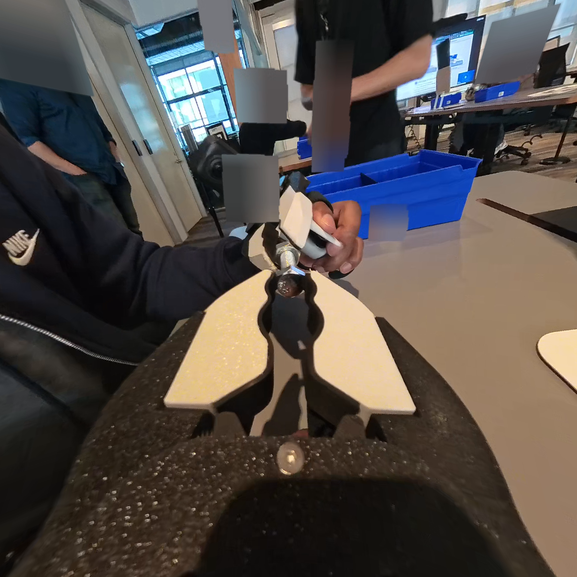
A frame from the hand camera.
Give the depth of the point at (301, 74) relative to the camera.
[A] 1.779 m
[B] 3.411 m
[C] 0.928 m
[C]
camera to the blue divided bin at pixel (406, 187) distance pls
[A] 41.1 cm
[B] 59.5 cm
[A]
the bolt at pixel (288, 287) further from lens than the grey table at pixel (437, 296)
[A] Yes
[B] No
[B]
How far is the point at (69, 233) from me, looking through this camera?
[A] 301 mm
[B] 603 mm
[A]
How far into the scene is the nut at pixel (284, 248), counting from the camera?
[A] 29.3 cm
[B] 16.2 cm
[B]
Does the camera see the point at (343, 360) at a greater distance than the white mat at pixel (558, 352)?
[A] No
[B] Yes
[A]
